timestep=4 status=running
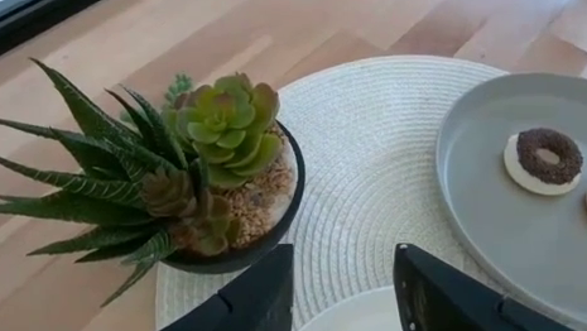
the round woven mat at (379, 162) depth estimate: 29.9cm
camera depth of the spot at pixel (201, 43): 36.8cm
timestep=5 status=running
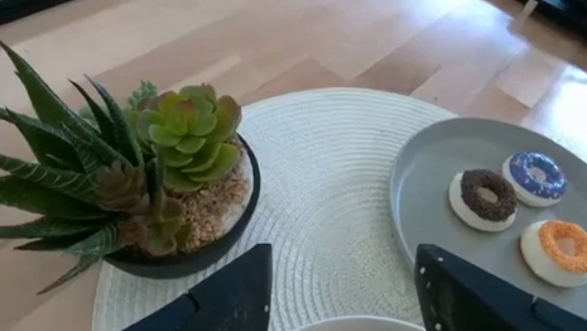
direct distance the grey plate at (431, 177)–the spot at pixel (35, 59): 33.8cm
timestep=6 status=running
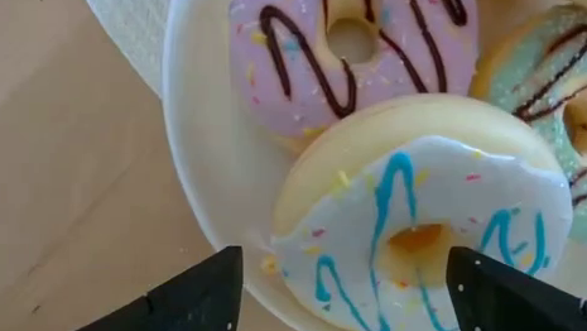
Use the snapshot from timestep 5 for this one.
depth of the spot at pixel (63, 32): 36.7cm
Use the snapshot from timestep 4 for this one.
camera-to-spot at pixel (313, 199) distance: 28.1cm
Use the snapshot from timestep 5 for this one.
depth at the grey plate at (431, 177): 32.5cm
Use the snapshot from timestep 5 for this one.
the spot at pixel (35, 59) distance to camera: 34.3cm
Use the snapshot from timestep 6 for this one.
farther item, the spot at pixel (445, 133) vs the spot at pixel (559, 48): The spot at pixel (559, 48)
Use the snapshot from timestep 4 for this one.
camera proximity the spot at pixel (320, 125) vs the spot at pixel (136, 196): The spot at pixel (136, 196)
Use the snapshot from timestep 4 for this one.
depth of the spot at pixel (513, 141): 29.0cm
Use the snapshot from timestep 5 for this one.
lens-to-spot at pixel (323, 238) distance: 28.2cm
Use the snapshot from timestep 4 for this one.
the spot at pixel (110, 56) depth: 35.5cm
